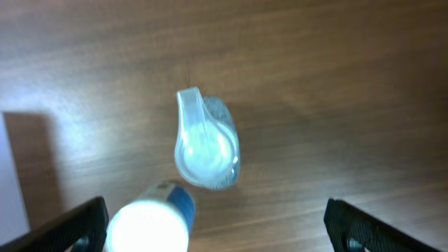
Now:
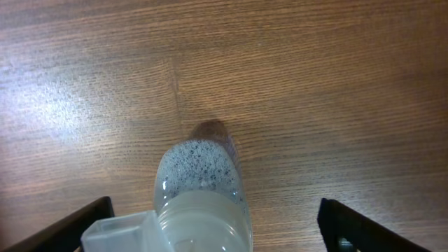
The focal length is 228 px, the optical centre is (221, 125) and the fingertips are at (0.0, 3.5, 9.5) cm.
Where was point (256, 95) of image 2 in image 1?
[243, 84]
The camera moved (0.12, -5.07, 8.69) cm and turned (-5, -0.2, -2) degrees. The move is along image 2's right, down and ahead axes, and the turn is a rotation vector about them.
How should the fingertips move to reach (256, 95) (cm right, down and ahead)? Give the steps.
Same point in image 1: (243, 84)
Lens distortion: small
With the camera's turn undone = (243, 84) rotated by (5, 0.2, 2) degrees = (246, 64)
Shift in y = 64 - 95 = -31 px
Pixels from centre = 64 - 125 = -61 px
Depth = (focal length × move down - pixels from centre × move ahead) / shift = (228 × (-5.07) - (-61) × 8.69) / (-31) = (-1155.96 - (-530.09)) / (-31) = -625.87 / (-31) = 20.2 cm
Right of the camera = (x - centre x) × depth / focal length = (256 - 221) × 20.2 / 228 = 3.1 cm
Down from the camera = (y - centre y) × depth / focal length = (95 - 125) × 20.2 / 228 = -2.7 cm
From the fingertips = (right, down, depth) - fingertips = (3.1, -2.7, 20.2) - (0.0, 3.5, 9.5) = (3.1, -6.2, 10.7) cm
Is that point where the fingertips would close? no
